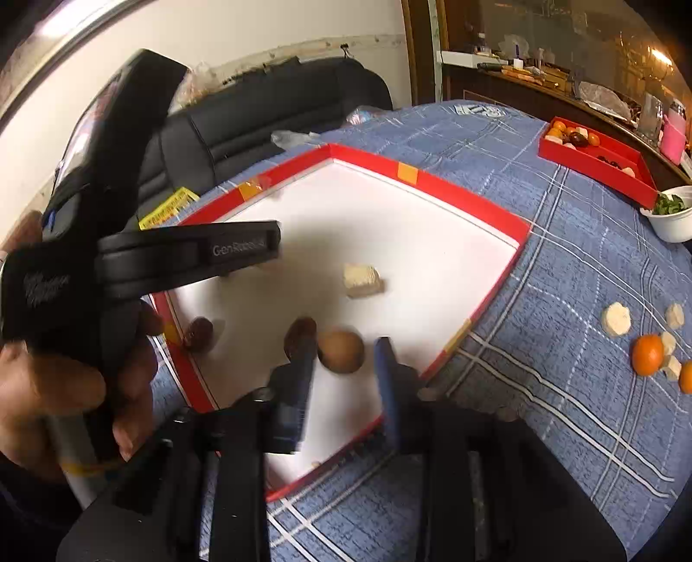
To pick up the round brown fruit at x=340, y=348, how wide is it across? 2.0cm
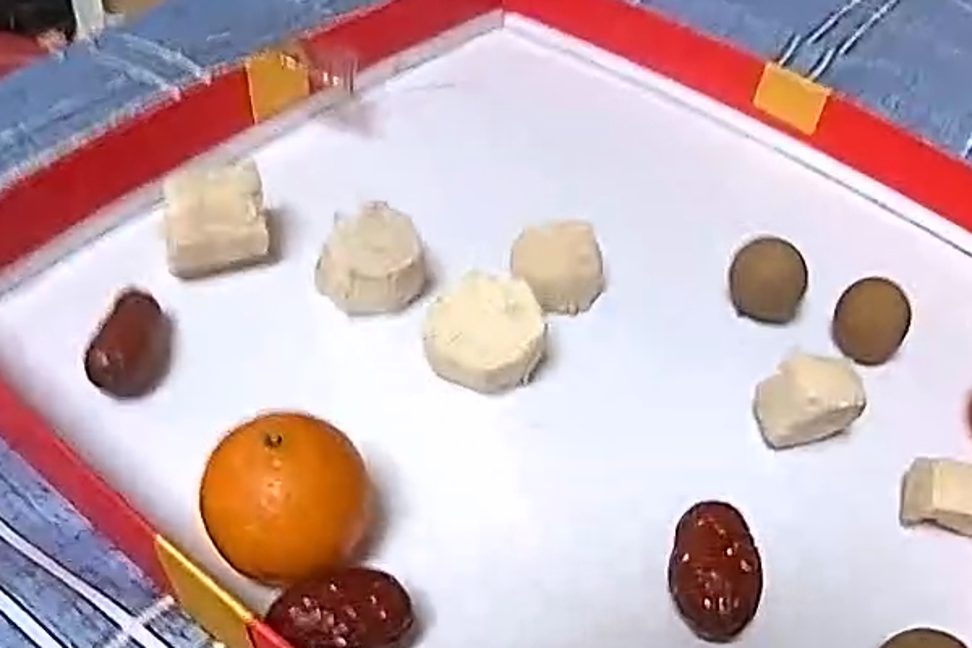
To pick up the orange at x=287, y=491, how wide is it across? 3.2cm
